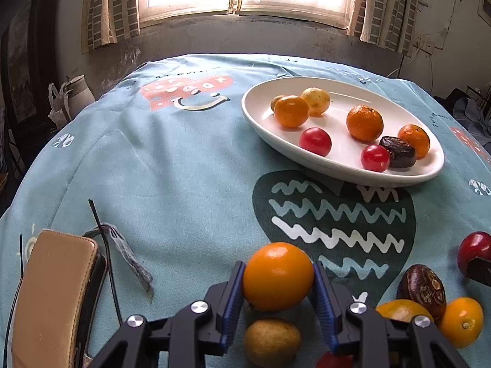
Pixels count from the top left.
<question>How wide does the hand have to open to take the large orange seen at <278, 273>? A rough figure will do. Use a full sentence.</question>
<answer>From the image, the width of the large orange seen at <278, 273> is estimated at 4 cm.</answer>
<question>Camera distance of the large orange seen at <278, 273>? A rough figure will do. Use a full sentence.</question>
<answer>The large orange seen at <278, 273> sits 10 cm from the camera.</answer>
<question>Tell me how far into the scene the dark brown fruit seen at <421, 286> sits, measured from the camera. A rough figure will do. Use a full sentence.</question>
<answer>The scene depth at the dark brown fruit seen at <421, 286> is 11 cm.</answer>
<question>Taking depth into account, what's the distance between the large orange seen at <278, 273> and the dark brown fruit seen at <421, 286>? A rough figure will do. Use a full sentence.</question>
<answer>The vector from the large orange seen at <278, 273> to the dark brown fruit seen at <421, 286> has a length of 9 cm.</answer>
